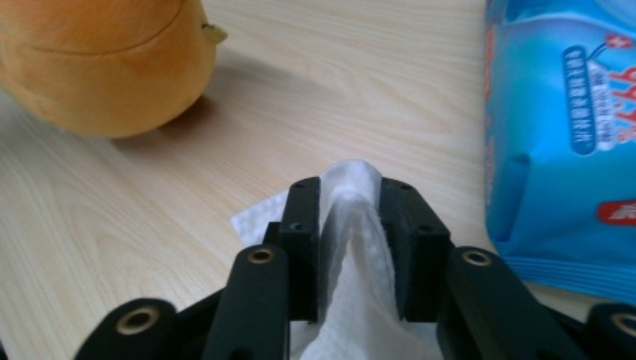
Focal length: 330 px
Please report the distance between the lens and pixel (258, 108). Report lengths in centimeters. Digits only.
23.2
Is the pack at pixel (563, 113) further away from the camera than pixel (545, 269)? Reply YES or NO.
NO
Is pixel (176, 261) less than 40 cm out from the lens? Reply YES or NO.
YES
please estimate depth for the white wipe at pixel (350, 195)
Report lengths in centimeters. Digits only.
9.2
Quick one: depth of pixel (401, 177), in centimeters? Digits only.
17.3
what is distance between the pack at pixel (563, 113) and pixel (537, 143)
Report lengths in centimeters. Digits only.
1.1
